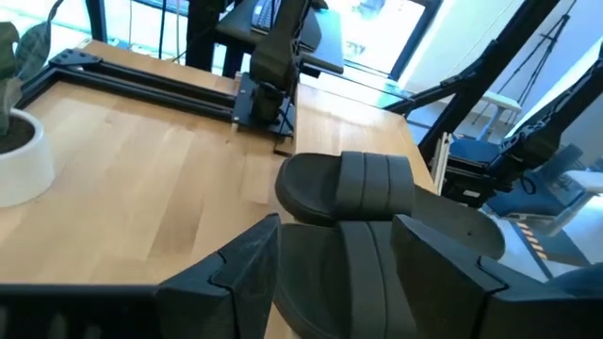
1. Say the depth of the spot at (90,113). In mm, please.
499mm
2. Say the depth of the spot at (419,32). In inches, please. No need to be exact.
120in
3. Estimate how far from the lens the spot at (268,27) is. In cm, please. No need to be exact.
85cm
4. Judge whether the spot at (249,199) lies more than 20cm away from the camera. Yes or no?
Yes
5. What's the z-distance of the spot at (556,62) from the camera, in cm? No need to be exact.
256cm
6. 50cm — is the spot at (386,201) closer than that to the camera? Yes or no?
Yes
